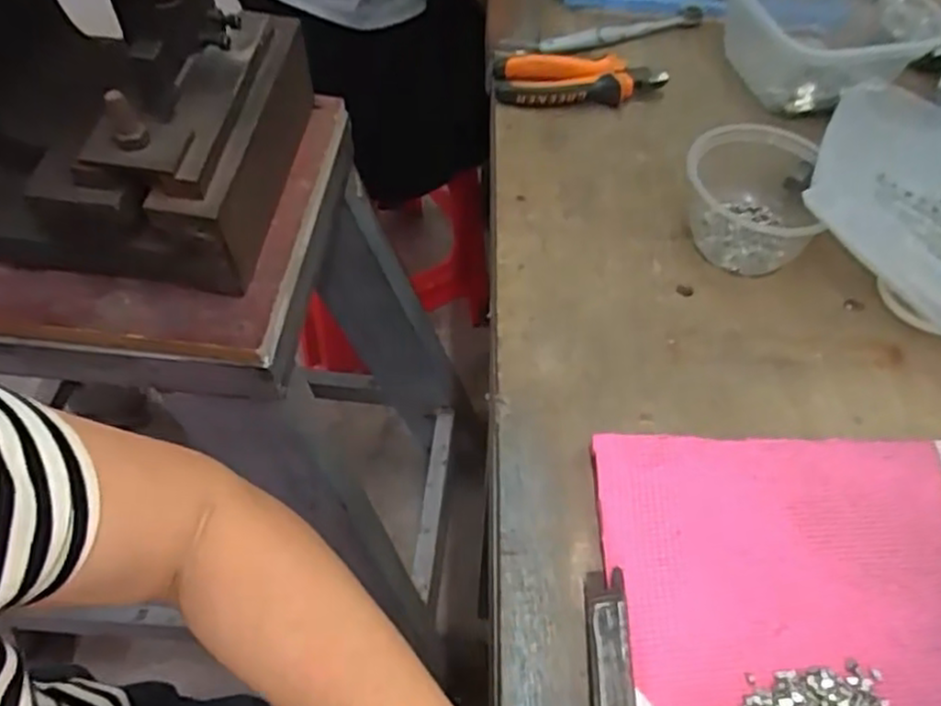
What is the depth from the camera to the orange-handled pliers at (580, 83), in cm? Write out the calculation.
Edge pixels: (489, 80), (668, 80)
Actual size parallel to the image plane ≈ 15.8 cm
Apparent size = 668 - 489 = 179 px
Focal length ≈ 720 px
Distance from the camera = focal length * actual size / apparent size = 720 * 15.8 / 179 = 63.6 cm
